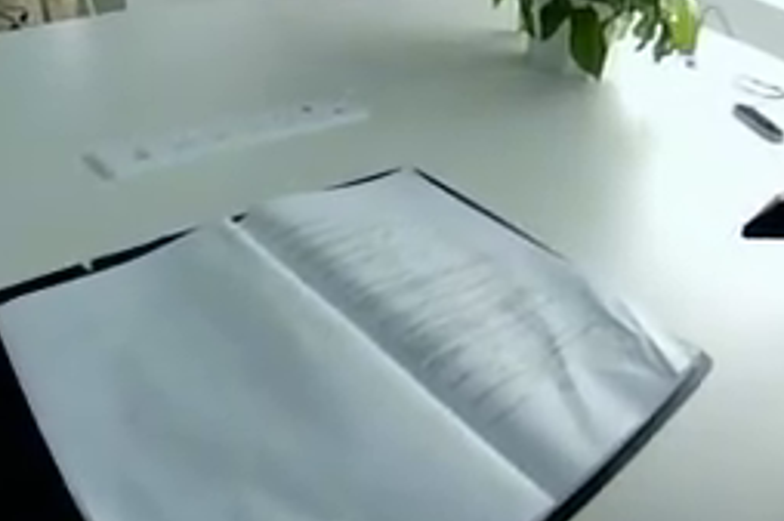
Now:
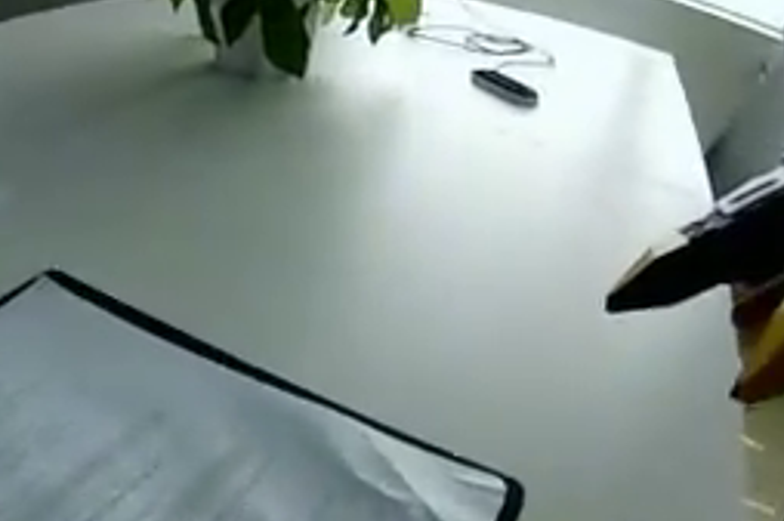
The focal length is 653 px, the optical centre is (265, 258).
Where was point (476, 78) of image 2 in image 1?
[737, 111]
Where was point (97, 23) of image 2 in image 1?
[421, 5]
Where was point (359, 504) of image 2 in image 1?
[610, 329]
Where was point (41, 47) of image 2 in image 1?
[377, 16]
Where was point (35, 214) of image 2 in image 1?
[393, 131]
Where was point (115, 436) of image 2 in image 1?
[460, 260]
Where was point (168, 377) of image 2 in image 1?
[494, 239]
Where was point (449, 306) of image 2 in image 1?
[685, 250]
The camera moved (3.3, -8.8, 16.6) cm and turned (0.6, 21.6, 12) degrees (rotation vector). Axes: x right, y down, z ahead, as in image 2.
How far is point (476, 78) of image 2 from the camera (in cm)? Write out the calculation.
Same point in image 1: (737, 111)
Lens distortion: too large to triangulate
Estimated depth ≈ 88.8 cm
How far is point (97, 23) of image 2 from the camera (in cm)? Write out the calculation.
Same point in image 1: (421, 5)
Lens distortion: too large to triangulate
Estimated depth ≈ 107.9 cm
